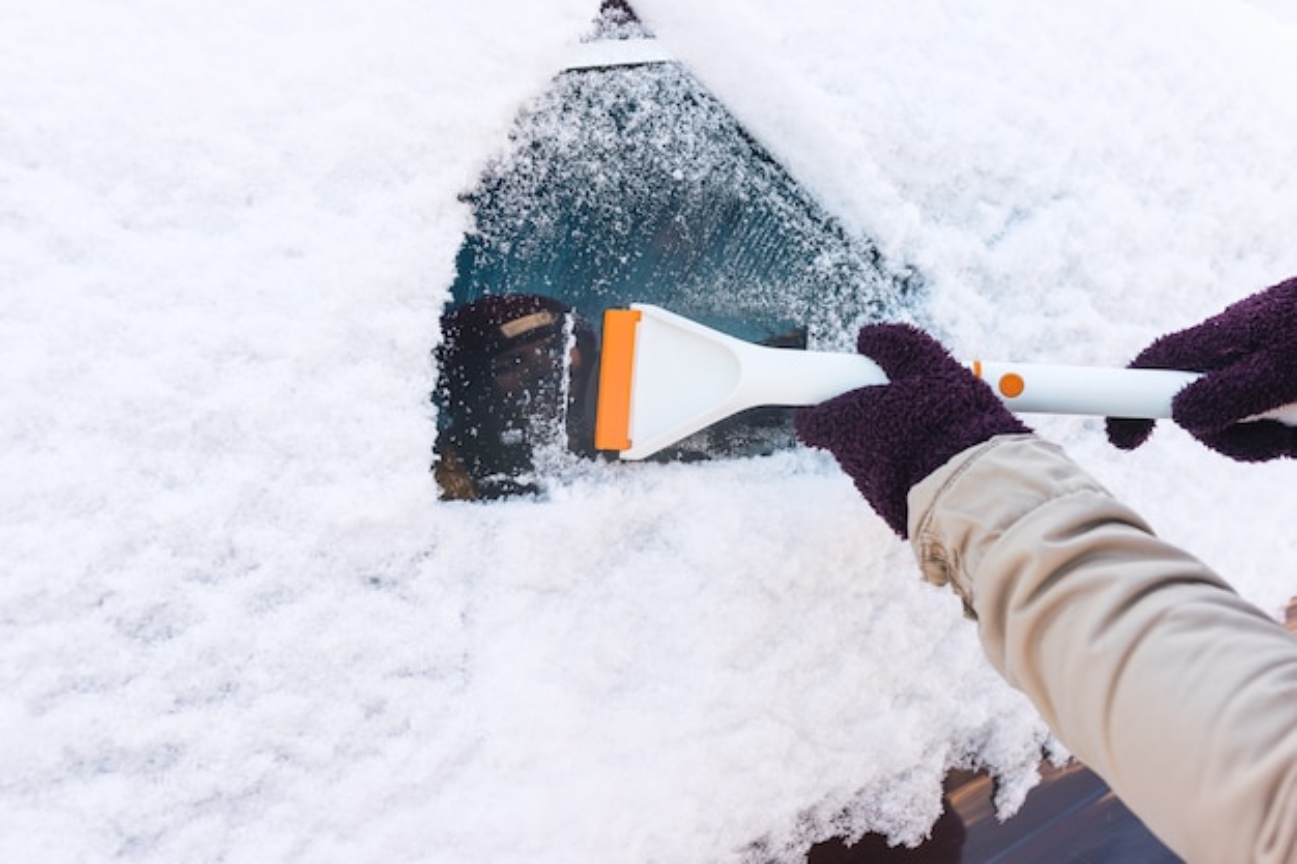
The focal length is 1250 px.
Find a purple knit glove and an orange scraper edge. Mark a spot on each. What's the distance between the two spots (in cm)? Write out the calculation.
Purple knit glove: pixel (904, 417), depth ~ 79.6 cm
Orange scraper edge: pixel (616, 380), depth ~ 86.8 cm
Offset in the image plane ~ 18.7 cm
Depth offset = 86.8 - 79.6 = 7.2 cm
Total distance = sqrt(offset in the image plane**2 + depth offset**2) = sqrt(18.7**2 + 7.2**2) = 20.0 cm
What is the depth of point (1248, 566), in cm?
101.1
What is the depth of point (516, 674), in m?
0.889
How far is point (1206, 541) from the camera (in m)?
1.002
